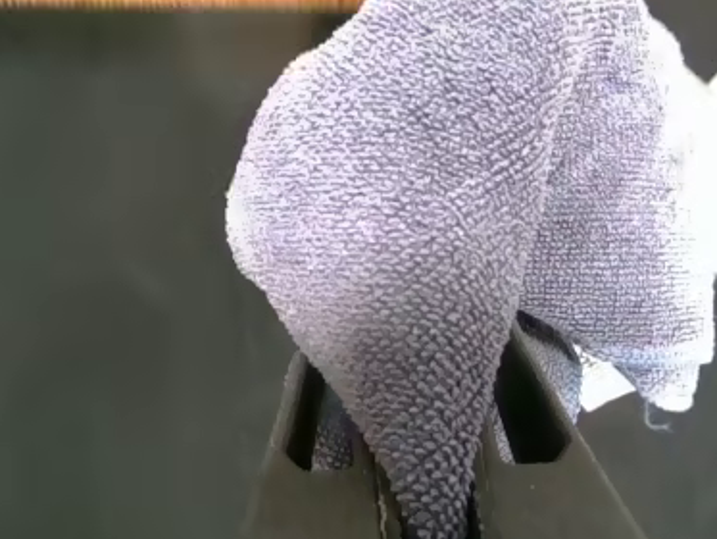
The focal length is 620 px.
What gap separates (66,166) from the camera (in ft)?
0.81

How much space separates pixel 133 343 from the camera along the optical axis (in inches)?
10.01

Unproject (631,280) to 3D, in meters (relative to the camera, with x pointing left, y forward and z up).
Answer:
(-0.045, 0.104, -0.002)

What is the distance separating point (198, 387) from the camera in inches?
10.34

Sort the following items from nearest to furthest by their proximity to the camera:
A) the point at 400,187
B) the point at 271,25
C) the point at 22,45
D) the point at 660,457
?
1. the point at 400,187
2. the point at 22,45
3. the point at 271,25
4. the point at 660,457

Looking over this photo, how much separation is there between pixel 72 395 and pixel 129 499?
5.1 centimetres

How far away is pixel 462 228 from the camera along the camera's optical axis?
0.07 metres

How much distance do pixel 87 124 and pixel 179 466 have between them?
0.482ft

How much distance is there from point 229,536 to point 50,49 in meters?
0.22

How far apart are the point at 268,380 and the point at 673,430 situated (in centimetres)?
22.4

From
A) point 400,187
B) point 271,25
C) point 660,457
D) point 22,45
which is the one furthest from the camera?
point 660,457

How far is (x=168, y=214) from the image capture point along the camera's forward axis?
0.26m

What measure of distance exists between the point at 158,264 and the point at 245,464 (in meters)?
0.10

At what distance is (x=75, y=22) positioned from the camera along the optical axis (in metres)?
0.25

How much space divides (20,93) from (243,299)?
11.9 cm

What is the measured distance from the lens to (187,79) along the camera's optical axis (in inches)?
10.24

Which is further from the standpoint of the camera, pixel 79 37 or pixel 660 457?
pixel 660 457

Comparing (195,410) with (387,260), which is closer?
(387,260)

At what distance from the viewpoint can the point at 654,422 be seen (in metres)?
0.33

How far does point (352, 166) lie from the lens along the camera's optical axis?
2.78 inches

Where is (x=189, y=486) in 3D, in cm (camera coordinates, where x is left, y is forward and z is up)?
(7.3, 26.3, -9.4)

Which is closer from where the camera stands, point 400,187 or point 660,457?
point 400,187

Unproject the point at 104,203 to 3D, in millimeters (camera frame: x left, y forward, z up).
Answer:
(103, 251, 27)
